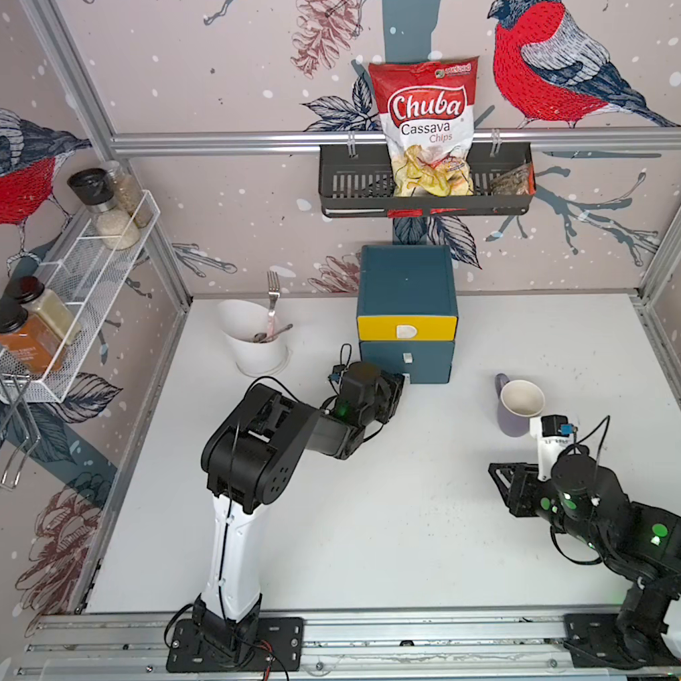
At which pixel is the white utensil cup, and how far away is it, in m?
(267, 354), 1.026 m
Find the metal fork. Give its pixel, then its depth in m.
(274, 284), 1.046 m
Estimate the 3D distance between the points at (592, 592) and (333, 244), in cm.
88.1
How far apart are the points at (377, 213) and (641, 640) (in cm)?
78.5
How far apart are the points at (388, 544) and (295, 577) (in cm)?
16.6
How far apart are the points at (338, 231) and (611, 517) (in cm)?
84.1
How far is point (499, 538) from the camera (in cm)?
85.2
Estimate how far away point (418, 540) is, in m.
0.852
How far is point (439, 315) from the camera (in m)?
0.893
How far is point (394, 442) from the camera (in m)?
0.973
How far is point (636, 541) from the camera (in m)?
0.553
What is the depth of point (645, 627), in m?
0.639
